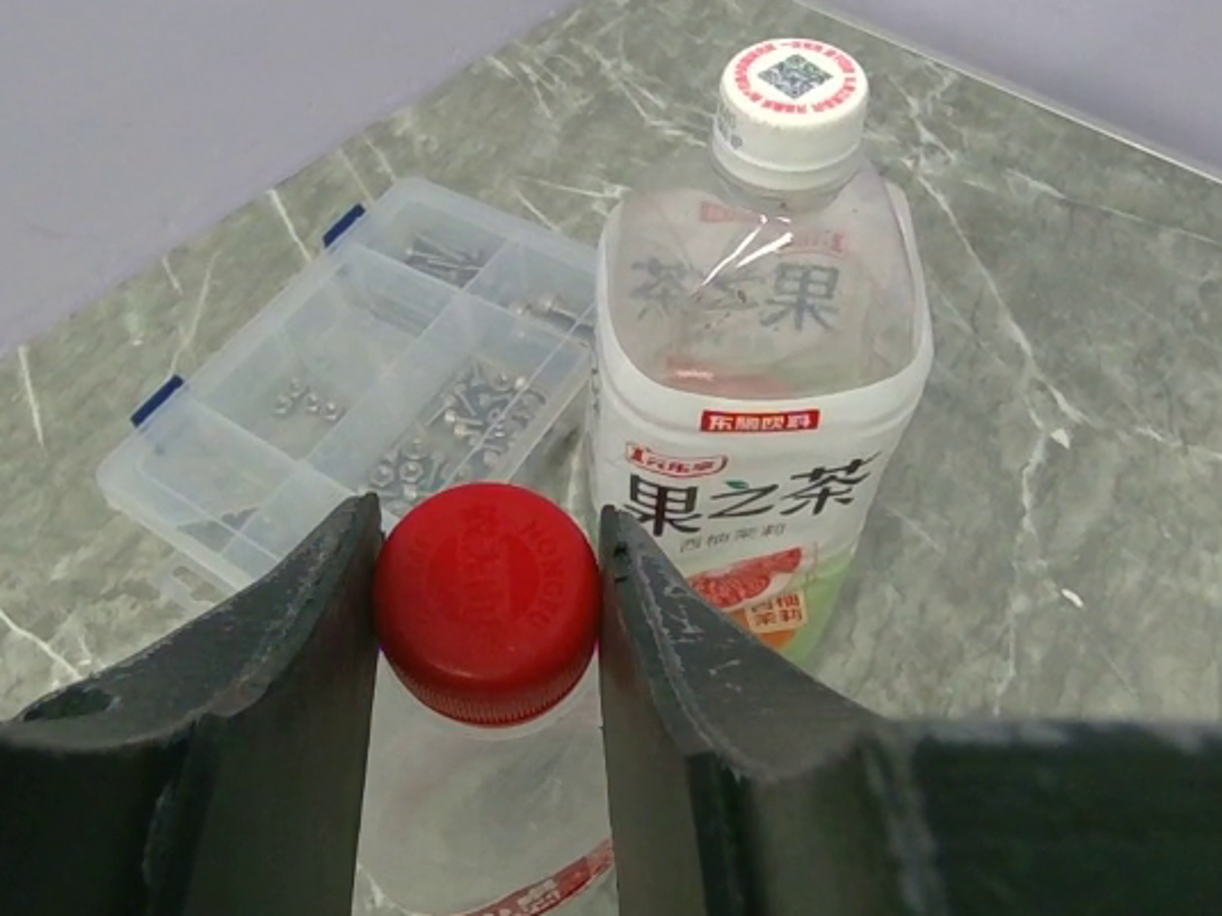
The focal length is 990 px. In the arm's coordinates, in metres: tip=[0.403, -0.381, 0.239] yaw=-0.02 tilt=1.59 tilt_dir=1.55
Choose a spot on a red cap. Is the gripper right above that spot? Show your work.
Red cap: pixel (489, 576)
Spot straight below the gripper: (498, 528)
Offset right in the image ≈ 0.001 m
Offset up in the image ≈ -0.015 m
Image right, in the arm's axes = (cos(yaw), sin(yaw)) = (cos(-0.02), sin(-0.02)) = (1.000, -0.020)
Image up, in the arm's axes = (-sin(yaw), cos(yaw)) = (0.020, 1.000)
Move = offset right × image right + offset up × image up = 0.001 × (1.000, -0.020) + (-0.015) × (0.020, 1.000) = (0.001, -0.015) m
Target = tip + move = (0.403, -0.381) + (0.001, -0.015) = (0.404, -0.396) m
Length of the move = √(0.001² + (-0.015)²) = 0.015 m
Lined up (within 0.02 m)? 0.015 < 0.02, so yes
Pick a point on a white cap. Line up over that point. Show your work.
White cap: pixel (786, 142)
Spot straight below the gripper: (498, 528)
Offset right in the image ≈ 0.055 m
Offset up in the image ≈ 0.082 m
Image right, in the arm's axes = (cos(yaw), sin(yaw)) = (cos(-0.02), sin(-0.02)) = (1.000, -0.020)
Image up, in the arm's axes = (-sin(yaw), cos(yaw)) = (0.020, 1.000)
Move = offset right × image right + offset up × image up = 0.055 × (1.000, -0.020) + 0.082 × (0.020, 1.000) = (0.057, 0.081) m
Target = tip + move = (0.403, -0.381) + (0.057, 0.081) = (0.460, -0.300) m
Length of the move = √(0.057² + 0.081²) = 0.099 m
Lined up before moving (within 0.02 m)? 0.099 ≥ 0.02, so no
